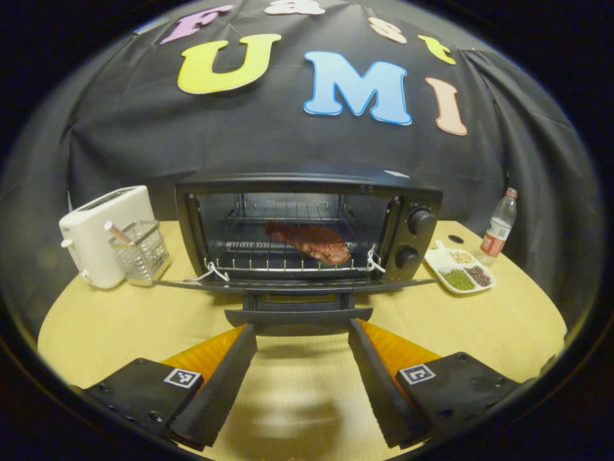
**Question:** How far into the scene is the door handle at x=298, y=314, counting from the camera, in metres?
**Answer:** 0.143

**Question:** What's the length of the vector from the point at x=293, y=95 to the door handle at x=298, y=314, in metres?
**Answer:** 0.609

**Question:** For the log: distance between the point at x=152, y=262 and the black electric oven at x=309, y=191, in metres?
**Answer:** 0.333

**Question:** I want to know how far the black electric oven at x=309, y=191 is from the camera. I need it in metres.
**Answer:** 0.225

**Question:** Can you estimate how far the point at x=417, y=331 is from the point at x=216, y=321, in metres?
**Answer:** 0.306

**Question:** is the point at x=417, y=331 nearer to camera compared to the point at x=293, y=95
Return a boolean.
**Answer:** true

